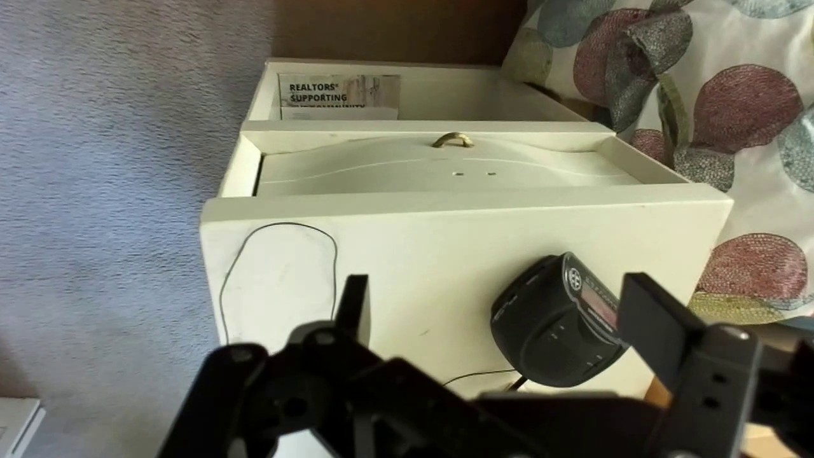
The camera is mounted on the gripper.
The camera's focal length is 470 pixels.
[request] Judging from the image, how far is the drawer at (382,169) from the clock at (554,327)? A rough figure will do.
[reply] Roughly 24 centimetres
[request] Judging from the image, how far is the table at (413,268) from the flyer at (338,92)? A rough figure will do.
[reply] Roughly 62 centimetres
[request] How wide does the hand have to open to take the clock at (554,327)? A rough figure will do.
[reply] Roughly 11 centimetres
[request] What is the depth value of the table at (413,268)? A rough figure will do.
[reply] Roughly 39 centimetres
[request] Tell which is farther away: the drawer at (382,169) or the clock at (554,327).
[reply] The drawer
